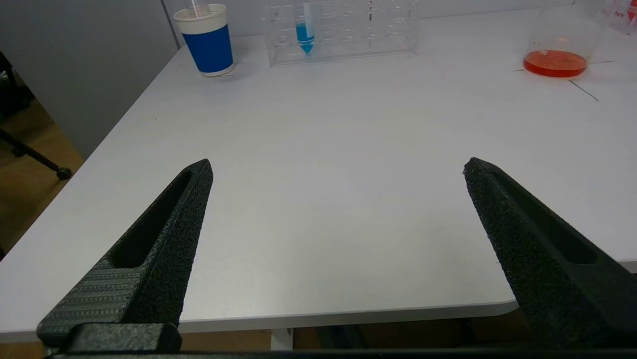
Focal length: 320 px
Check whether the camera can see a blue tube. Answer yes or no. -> Yes.
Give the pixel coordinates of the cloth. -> Not visible.
